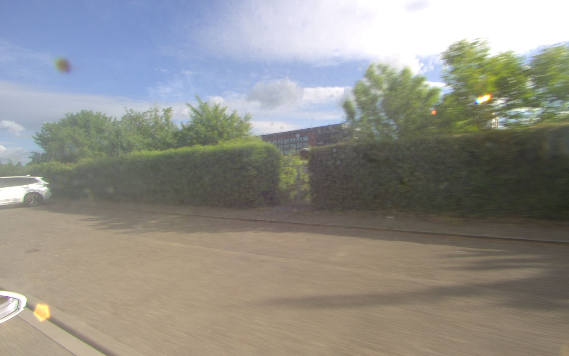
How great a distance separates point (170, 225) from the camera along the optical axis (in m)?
8.70

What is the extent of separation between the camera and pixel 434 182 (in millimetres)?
7597

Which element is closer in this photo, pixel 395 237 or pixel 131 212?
pixel 395 237

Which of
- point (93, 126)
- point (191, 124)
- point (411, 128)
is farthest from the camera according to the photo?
point (93, 126)

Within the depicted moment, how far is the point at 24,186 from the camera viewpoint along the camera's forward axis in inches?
626

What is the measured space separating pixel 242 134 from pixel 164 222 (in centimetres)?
812

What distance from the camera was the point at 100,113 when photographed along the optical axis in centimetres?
3891

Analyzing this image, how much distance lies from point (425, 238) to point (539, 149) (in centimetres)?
329

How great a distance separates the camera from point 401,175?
798cm

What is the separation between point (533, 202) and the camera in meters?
6.52

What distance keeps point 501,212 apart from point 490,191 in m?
0.54

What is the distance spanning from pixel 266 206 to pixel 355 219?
14.1 ft

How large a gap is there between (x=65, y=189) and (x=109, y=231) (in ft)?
51.2

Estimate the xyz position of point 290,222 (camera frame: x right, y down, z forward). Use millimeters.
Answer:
(152, 1192, 8019)

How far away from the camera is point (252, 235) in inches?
273

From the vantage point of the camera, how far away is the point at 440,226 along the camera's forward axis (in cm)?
675

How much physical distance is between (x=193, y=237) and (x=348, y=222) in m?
3.94

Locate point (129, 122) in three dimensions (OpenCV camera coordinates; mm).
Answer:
(-15378, -5278, 29138)

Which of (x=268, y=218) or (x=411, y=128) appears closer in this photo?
(x=268, y=218)

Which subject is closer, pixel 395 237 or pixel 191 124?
pixel 395 237

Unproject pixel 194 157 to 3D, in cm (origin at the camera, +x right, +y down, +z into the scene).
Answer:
(-360, -79, 1179)

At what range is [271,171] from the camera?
1128 centimetres

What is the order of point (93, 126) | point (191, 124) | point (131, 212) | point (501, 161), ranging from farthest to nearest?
point (93, 126), point (191, 124), point (131, 212), point (501, 161)
